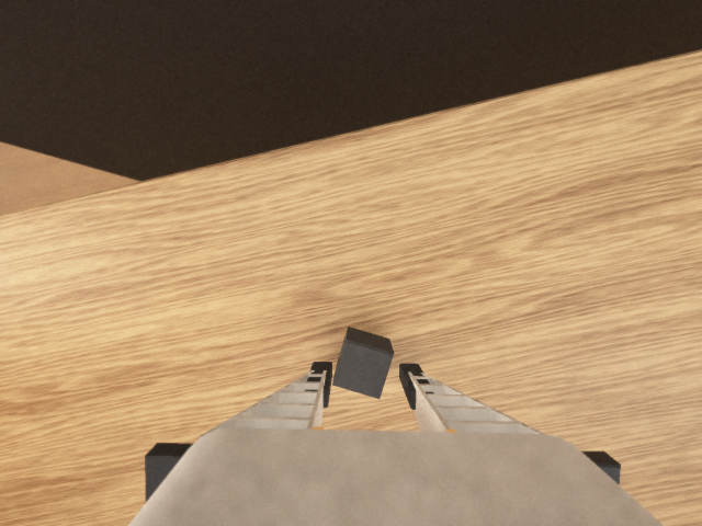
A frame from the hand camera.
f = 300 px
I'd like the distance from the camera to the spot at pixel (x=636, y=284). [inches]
8.1 inches
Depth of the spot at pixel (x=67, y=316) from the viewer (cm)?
21.9 centimetres
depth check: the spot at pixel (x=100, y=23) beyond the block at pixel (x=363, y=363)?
Yes
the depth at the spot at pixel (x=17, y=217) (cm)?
21.5 centimetres
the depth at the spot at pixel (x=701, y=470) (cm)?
21.3 centimetres
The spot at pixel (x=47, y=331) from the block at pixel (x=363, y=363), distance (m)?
0.235 metres
